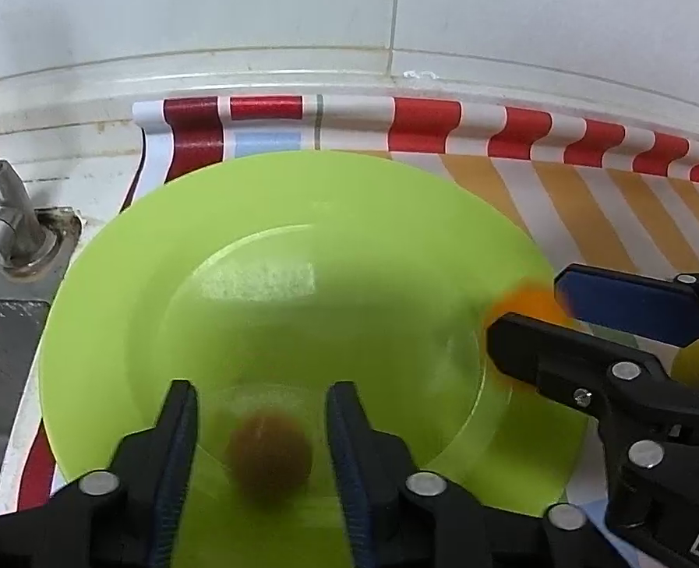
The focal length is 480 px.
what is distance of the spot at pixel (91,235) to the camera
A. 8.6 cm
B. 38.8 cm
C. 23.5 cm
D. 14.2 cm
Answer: C.
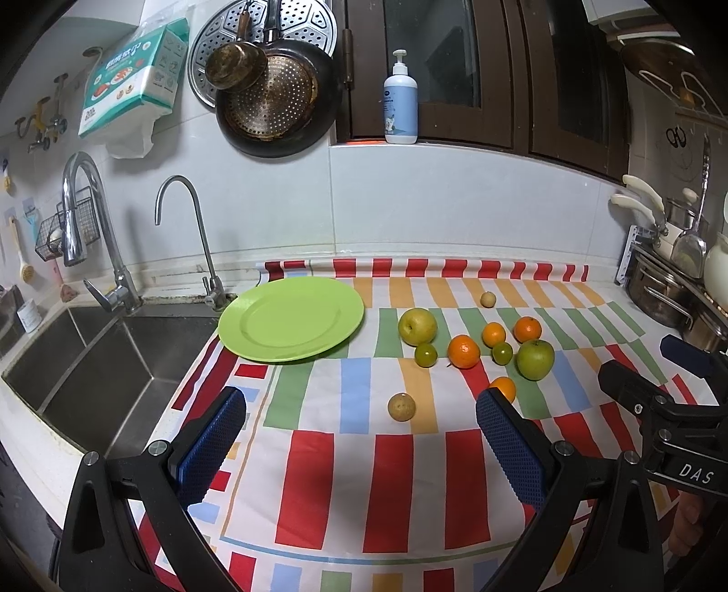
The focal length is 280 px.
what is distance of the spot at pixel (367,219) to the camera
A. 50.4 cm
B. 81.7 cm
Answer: A.
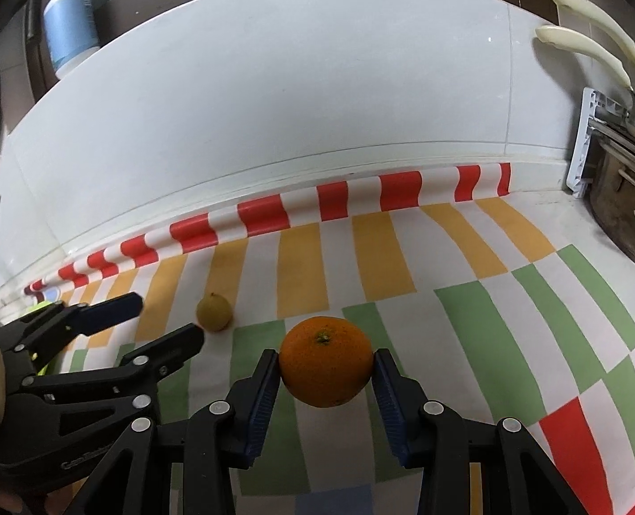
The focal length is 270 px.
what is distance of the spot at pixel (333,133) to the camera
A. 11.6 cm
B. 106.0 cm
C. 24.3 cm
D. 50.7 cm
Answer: C.
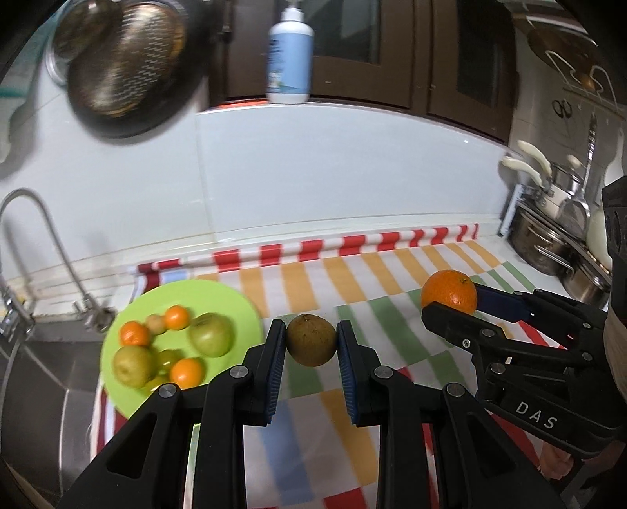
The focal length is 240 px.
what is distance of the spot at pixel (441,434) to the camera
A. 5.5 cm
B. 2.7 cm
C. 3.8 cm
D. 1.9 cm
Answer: A.
